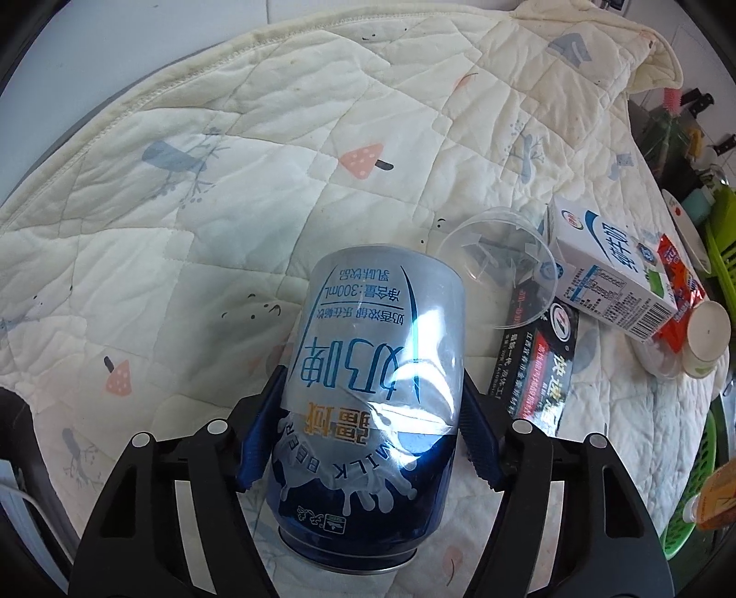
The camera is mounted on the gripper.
depth at the point at column 446, row 482 - 8 centimeters
the point at column 151, row 230 vs the point at column 439, row 435 depth delta - 4 centimeters
which farther the point at column 289, row 300 vs the point at column 431, row 144 - the point at column 431, row 144
Euclidean distance the point at column 289, row 300 to the point at column 439, row 435 - 10 centimeters
